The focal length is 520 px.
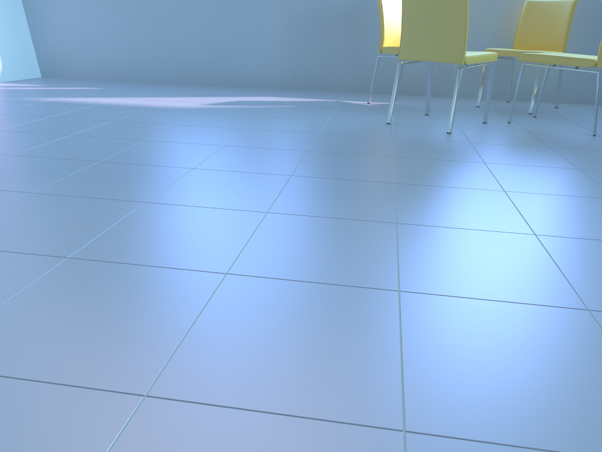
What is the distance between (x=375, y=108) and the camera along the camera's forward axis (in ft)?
11.0

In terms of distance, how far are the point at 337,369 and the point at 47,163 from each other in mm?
1492

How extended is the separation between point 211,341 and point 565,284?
73 centimetres

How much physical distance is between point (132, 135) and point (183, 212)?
1.10 m

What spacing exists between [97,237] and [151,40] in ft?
11.2

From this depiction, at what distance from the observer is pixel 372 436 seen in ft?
2.17

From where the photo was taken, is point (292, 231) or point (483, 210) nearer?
point (292, 231)

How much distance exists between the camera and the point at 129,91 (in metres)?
3.77

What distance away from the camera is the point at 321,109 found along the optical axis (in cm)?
325

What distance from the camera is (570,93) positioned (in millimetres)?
3870

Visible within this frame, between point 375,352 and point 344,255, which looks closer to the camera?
point 375,352

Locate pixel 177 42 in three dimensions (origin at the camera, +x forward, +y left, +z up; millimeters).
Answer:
(4191, 990, 1472)

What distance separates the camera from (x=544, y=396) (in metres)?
0.74

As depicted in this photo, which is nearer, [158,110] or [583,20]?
[158,110]

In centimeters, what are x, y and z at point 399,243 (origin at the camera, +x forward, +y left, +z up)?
(126, -24, -4)

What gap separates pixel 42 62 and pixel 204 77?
1426 millimetres

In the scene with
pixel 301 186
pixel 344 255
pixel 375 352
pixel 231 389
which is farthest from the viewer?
pixel 301 186

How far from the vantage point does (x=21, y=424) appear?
66cm

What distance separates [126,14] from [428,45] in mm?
2693

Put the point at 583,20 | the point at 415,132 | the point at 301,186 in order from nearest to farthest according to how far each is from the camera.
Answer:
the point at 301,186
the point at 415,132
the point at 583,20

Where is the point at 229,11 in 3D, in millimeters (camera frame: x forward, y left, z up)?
(4047, 554, 1663)

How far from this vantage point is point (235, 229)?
1.31 m

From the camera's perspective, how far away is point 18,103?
3.10 m
